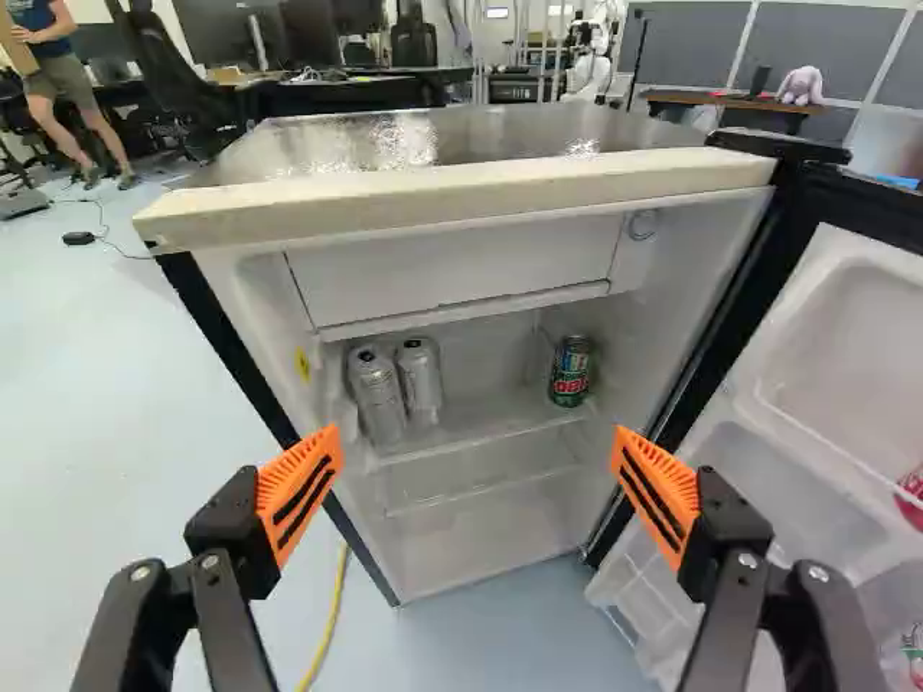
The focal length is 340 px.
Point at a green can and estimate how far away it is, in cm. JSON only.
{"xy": [573, 369], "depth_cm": 52.4}
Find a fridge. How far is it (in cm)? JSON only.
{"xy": [462, 216], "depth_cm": 22.5}
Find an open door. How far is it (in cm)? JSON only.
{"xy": [851, 245], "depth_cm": 23.3}
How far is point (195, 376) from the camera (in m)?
1.215
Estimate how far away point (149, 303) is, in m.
1.602
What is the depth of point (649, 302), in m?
0.421
